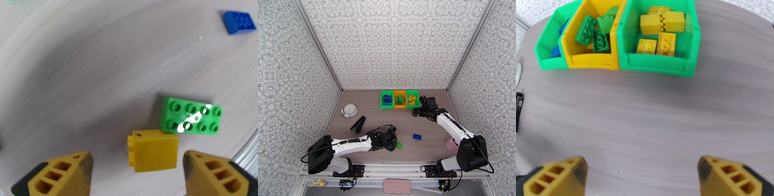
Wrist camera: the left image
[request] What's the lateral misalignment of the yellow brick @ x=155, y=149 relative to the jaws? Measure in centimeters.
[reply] right 1.4 centimeters
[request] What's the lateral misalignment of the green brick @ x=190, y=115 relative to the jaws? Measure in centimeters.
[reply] right 4.9 centimeters
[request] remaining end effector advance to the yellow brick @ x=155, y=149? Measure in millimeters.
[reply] 12 millimeters
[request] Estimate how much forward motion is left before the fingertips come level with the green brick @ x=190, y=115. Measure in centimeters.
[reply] 3.5 centimeters
